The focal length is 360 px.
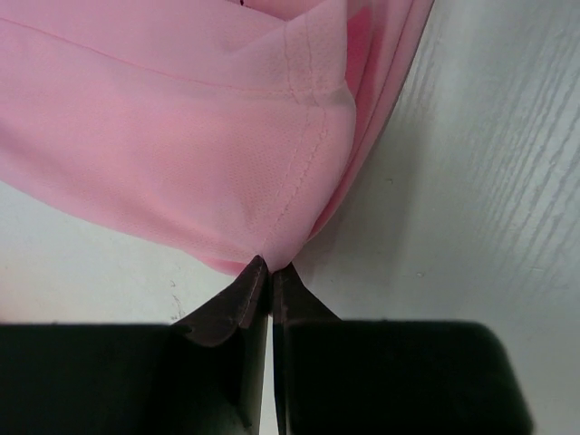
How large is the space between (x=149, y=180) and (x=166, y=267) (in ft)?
0.177

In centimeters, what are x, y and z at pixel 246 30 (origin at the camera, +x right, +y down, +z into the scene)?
(-1.4, -7.0, 12.7)

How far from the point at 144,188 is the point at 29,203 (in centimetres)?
11.4

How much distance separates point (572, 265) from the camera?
0.116 m

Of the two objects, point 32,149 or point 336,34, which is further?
point 32,149

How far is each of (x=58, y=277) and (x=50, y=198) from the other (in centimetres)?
7.3

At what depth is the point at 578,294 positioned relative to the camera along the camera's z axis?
119mm

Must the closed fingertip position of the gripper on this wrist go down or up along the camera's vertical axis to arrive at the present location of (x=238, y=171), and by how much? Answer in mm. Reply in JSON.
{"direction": "up", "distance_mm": 39}

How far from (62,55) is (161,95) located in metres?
0.058

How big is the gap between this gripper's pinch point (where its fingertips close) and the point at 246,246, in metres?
0.018

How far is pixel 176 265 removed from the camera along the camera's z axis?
195mm

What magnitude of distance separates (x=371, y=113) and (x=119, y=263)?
0.566 feet

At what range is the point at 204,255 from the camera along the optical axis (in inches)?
7.02

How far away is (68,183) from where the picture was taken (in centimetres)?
19.4

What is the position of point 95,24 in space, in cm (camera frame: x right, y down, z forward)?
(-8.2, -8.5, 15.1)

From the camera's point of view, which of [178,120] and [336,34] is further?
[178,120]

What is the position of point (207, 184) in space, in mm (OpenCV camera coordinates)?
(-35, -17, 159)

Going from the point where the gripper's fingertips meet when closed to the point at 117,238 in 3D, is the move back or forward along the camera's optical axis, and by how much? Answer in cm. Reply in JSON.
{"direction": "forward", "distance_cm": 5.8}

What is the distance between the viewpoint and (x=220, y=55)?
134mm

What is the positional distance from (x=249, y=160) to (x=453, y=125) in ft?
0.252

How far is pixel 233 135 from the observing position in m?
0.146

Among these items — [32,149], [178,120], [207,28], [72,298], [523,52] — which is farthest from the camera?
[72,298]

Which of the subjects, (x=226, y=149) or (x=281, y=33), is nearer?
(x=281, y=33)

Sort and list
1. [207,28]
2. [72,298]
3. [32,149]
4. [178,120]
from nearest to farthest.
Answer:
[207,28]
[178,120]
[32,149]
[72,298]

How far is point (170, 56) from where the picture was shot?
143mm

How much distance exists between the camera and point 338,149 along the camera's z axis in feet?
0.416

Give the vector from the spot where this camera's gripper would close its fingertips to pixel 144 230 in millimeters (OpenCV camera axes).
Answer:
(-69, -13, 36)
